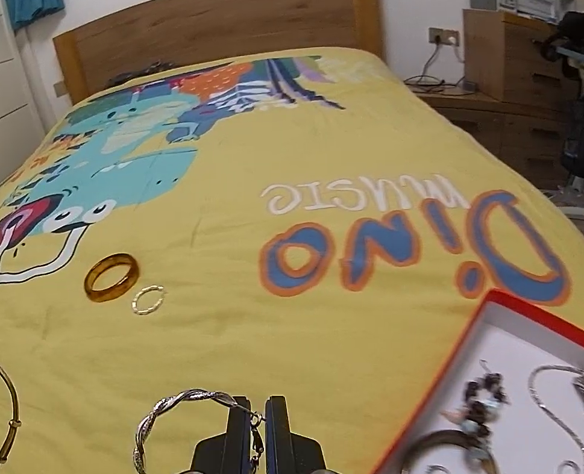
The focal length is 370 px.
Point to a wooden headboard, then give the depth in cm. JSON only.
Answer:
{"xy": [218, 21], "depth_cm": 150.7}

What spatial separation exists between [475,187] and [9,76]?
210.7cm

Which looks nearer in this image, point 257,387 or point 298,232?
point 257,387

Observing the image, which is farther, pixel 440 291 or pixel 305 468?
pixel 440 291

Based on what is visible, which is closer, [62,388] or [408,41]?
[62,388]

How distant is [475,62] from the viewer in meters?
1.54

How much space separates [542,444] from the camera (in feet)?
0.66

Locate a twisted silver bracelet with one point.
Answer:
(187, 395)

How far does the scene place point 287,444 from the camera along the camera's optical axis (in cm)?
8.5

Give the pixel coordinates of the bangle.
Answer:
(7,395)

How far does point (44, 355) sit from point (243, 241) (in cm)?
26.9

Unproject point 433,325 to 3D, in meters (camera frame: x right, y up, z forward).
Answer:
(0.128, -0.074, 0.310)

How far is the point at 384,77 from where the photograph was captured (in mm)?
1226

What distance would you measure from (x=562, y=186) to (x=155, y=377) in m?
2.01

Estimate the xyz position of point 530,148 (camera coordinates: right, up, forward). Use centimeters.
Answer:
(111.7, 47.3, 146.7)

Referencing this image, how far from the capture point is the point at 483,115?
1432 millimetres

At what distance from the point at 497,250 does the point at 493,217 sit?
0.259 ft

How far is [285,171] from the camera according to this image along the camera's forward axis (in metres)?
0.61

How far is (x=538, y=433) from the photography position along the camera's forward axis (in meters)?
0.21

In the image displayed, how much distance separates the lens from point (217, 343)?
31.6cm
